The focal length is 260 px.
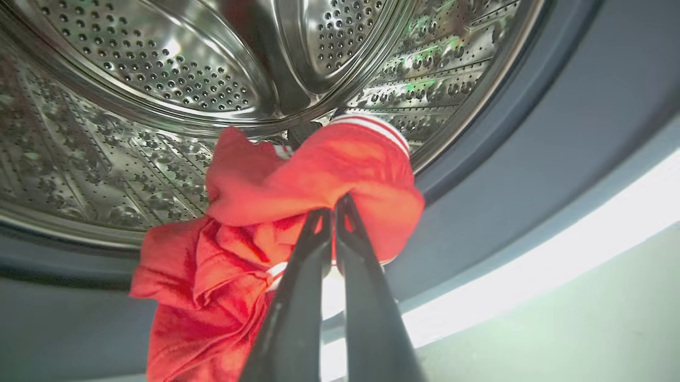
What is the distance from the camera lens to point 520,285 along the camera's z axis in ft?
0.716

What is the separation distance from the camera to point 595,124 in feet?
0.407

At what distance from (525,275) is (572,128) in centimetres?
12.8

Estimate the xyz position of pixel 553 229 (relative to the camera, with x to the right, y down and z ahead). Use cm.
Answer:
(11.9, 2.5, 14.0)

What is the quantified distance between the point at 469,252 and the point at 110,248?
0.231 meters

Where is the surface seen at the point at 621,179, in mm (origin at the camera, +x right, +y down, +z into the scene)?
(132, -2, 115)

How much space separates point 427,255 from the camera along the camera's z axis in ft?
0.616

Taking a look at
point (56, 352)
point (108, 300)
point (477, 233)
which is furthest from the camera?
point (477, 233)

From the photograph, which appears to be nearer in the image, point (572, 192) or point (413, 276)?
point (572, 192)

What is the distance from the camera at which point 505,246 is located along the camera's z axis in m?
0.157

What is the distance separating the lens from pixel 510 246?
0.510ft

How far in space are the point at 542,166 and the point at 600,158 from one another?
28mm

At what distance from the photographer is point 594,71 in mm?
123

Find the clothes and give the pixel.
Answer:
(318,170)

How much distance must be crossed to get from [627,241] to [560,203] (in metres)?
0.097

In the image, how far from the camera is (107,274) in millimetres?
147

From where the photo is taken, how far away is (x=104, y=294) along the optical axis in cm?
13.8

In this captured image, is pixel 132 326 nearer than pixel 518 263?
Yes
